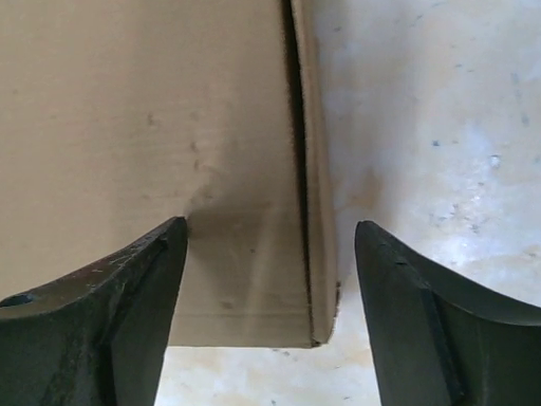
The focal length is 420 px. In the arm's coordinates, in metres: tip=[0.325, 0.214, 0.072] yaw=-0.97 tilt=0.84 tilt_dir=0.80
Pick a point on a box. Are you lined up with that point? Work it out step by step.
Box: at (184, 51)
Where the gripper would land, going straight down: (293, 211)
Gap right in the picture ≈ -0.027 m
Gap up in the picture ≈ 0.063 m
Picture right, in the arm's axes = (cos(yaw), sin(yaw)) = (cos(-0.97), sin(-0.97)) = (0.565, -0.825)
Picture up, in the arm's axes = (-sin(yaw), cos(yaw)) = (0.825, 0.565)
Move = gap right × picture right + gap up × picture up = -0.027 × (0.565, -0.825) + 0.063 × (0.825, 0.565) = (0.037, 0.058) m
New position = tip + move = (0.325, 0.214) + (0.037, 0.058) = (0.362, 0.272) m
Distance to move = √(0.037² + 0.058²) = 0.069 m
Lined up (within 0.02 m)? 0.069 ≥ 0.02, so no
